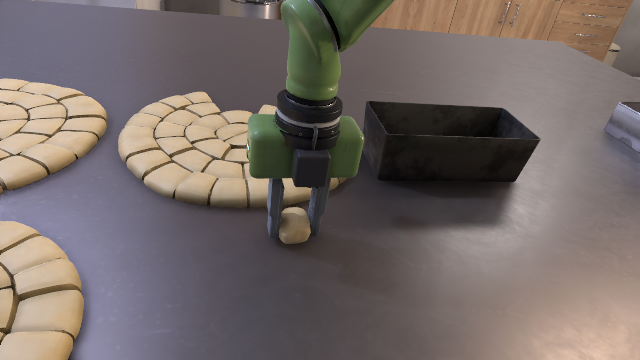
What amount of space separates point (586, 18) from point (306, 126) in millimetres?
3820

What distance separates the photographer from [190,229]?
1.651ft

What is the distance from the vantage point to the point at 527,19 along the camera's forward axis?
10.801ft

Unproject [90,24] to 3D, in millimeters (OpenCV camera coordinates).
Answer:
(-545, -369, 1053)

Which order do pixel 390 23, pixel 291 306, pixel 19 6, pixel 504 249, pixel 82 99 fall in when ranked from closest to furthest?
1. pixel 291 306
2. pixel 504 249
3. pixel 82 99
4. pixel 19 6
5. pixel 390 23

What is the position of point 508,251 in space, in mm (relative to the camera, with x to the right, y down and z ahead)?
(232, 88, 546)

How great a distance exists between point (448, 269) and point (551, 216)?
22.2 cm

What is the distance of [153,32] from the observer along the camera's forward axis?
1065mm

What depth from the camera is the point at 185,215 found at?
1.713 feet

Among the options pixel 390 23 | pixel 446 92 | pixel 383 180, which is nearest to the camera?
pixel 383 180

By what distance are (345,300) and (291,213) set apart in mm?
114

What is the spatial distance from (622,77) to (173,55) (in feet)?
4.06

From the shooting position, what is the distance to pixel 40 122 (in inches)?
24.40

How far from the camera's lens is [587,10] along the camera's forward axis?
3.36 m

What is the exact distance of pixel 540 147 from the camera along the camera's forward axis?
2.661ft

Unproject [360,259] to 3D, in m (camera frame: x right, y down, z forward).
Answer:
(0.046, 0.089, 0.499)

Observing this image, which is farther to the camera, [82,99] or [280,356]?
[82,99]

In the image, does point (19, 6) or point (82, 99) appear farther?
point (19, 6)

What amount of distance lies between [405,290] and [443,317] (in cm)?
4.6

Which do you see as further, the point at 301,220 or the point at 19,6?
the point at 19,6

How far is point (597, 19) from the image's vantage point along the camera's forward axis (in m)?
3.42

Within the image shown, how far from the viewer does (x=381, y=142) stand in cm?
61.3

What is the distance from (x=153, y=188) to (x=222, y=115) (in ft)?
0.68
